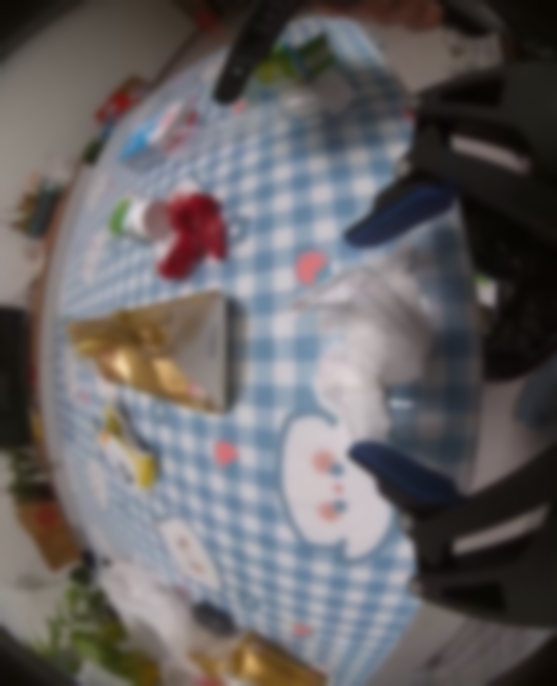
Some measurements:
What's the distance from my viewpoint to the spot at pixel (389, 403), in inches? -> 5.3
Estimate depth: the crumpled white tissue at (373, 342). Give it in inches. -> 4.4
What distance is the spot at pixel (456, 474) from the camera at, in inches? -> 4.5
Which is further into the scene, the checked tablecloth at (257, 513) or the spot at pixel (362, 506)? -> checked tablecloth at (257, 513)
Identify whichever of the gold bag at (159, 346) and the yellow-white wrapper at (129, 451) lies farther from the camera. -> yellow-white wrapper
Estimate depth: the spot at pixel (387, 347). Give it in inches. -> 4.2
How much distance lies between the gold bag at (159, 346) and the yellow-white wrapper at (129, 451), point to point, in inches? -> 6.7
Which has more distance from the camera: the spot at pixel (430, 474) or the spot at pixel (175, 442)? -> spot at pixel (175, 442)
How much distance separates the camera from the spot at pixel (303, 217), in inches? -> 6.4
